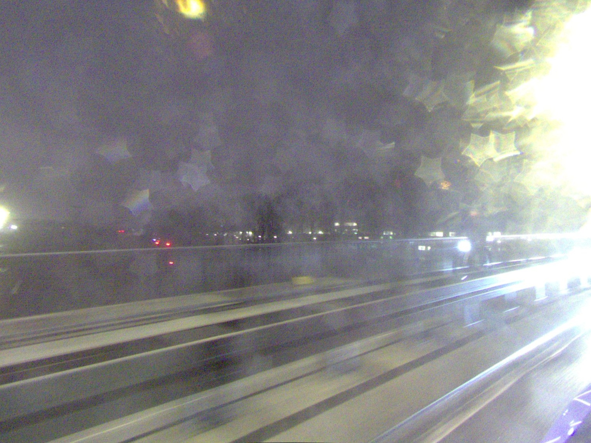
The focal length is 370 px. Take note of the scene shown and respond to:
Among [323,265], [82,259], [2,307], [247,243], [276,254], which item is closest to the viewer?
[82,259]

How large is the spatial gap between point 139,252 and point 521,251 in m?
12.6

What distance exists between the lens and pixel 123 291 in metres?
58.9

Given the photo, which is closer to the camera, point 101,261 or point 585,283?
point 101,261

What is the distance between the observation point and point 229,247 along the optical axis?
18.8ft

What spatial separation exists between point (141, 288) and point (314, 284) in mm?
30090

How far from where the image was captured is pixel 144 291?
5894 cm

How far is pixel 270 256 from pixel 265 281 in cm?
6575

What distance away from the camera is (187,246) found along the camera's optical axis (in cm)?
525

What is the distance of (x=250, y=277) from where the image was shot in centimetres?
7584

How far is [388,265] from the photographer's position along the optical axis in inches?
330

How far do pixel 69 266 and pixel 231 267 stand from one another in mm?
2199

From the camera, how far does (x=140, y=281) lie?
70.8m

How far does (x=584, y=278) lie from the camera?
840 cm

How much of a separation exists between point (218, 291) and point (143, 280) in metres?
21.3

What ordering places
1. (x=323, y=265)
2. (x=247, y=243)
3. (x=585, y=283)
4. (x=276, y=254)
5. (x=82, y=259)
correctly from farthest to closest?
(x=585, y=283) → (x=323, y=265) → (x=276, y=254) → (x=247, y=243) → (x=82, y=259)

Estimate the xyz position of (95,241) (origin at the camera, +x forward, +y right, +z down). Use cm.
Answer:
(457, -250, 24)

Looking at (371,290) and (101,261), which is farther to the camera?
(371,290)

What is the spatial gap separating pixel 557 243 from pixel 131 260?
1609 centimetres

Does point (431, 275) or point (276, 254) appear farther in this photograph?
point (431, 275)

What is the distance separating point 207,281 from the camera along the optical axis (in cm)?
7100

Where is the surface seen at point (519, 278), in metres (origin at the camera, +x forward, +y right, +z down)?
(5.70, 3.45, 0.85)

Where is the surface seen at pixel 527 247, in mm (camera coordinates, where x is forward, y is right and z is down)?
(13074, 8192, 888)
